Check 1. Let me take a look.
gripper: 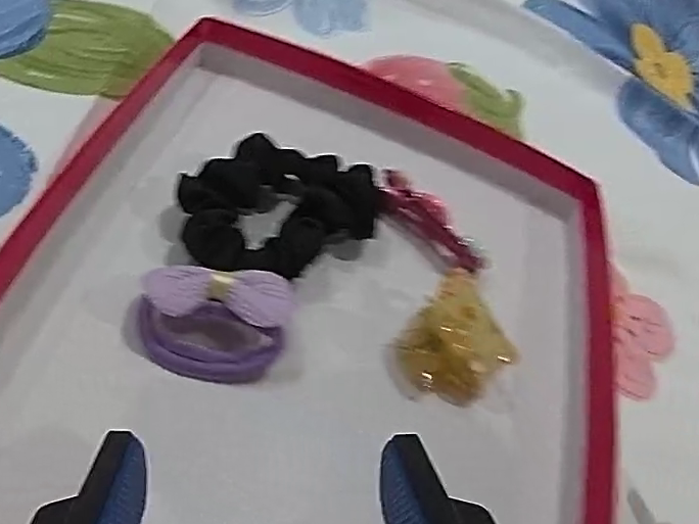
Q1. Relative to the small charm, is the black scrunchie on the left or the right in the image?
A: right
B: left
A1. B: left

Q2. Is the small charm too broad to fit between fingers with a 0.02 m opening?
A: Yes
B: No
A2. A: Yes

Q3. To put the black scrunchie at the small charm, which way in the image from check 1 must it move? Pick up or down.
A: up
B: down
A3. B: down

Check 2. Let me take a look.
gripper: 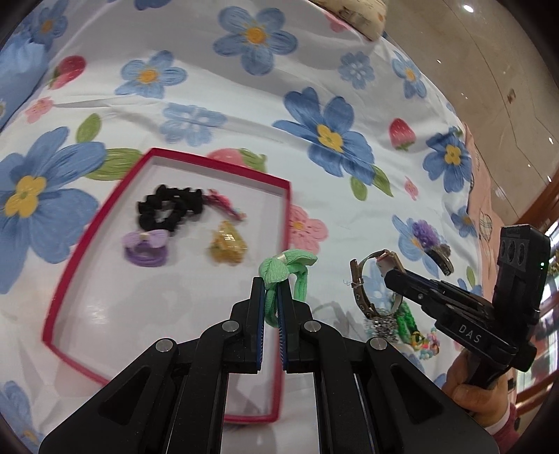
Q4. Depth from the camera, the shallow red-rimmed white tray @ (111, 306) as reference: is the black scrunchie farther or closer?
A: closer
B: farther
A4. B: farther

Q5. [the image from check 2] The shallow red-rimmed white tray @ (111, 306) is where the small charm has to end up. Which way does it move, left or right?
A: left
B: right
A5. A: left

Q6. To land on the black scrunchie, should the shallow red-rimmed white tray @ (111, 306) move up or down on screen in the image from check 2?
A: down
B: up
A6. B: up

